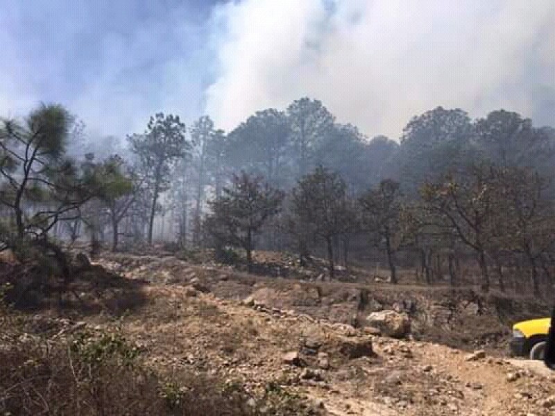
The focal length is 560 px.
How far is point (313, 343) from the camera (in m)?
9.797
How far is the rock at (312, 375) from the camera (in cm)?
828.1
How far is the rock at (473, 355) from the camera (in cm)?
959.4
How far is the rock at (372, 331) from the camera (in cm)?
1138.7
